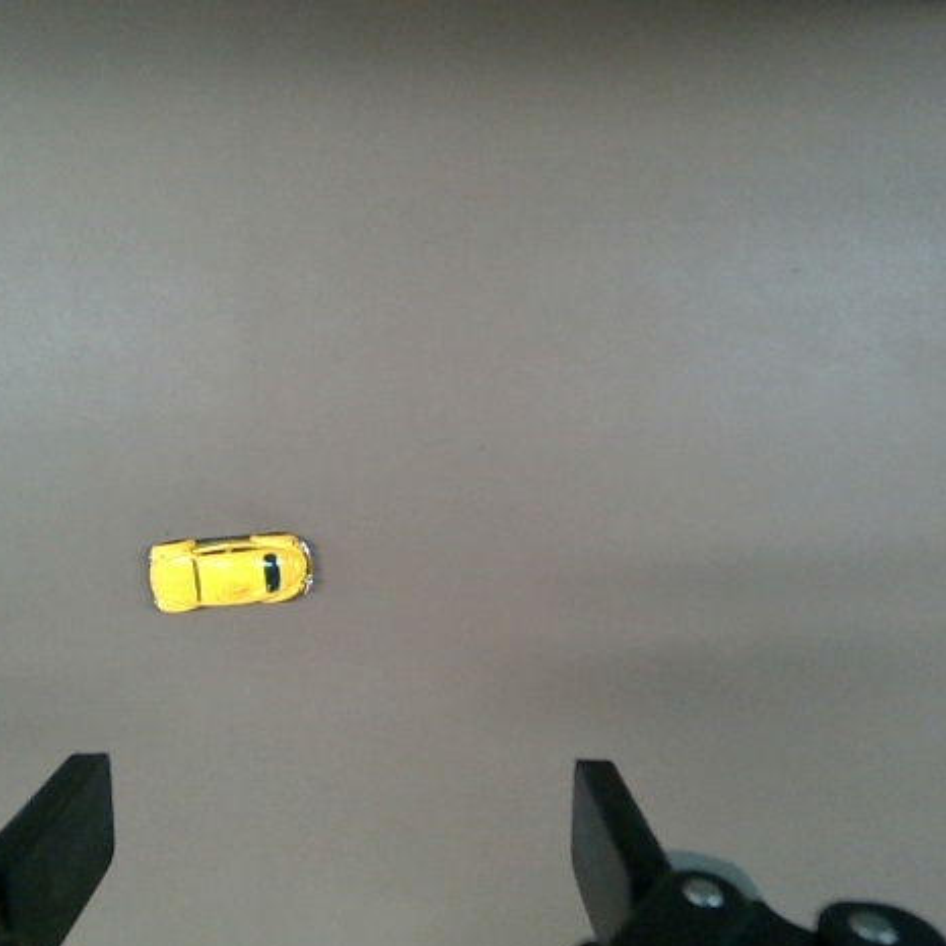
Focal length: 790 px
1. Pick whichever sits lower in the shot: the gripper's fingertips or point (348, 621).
the gripper's fingertips
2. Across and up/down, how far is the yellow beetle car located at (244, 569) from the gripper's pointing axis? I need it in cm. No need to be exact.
left 9 cm; down 3 cm
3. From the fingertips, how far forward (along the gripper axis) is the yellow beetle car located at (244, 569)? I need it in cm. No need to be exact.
35 cm
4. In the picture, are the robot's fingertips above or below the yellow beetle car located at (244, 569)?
below
